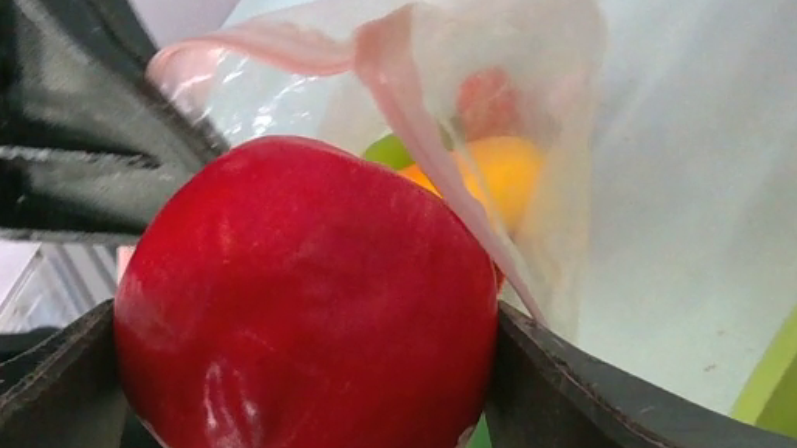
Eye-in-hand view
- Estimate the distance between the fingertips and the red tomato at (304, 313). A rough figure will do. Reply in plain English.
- About 0.04 metres.
